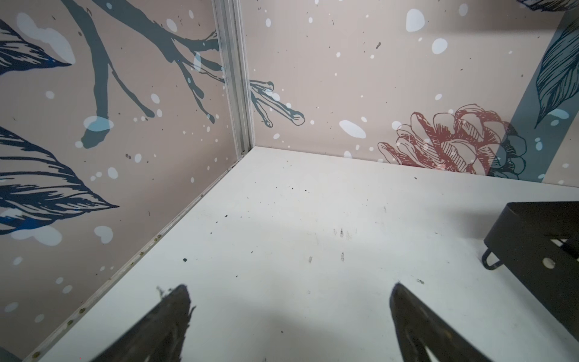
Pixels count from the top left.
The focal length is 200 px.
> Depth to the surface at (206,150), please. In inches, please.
~17.3 in.
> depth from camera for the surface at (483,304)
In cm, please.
~20.2 cm.
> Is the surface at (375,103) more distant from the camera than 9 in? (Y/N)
Y.
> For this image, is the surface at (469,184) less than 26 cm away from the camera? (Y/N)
N.
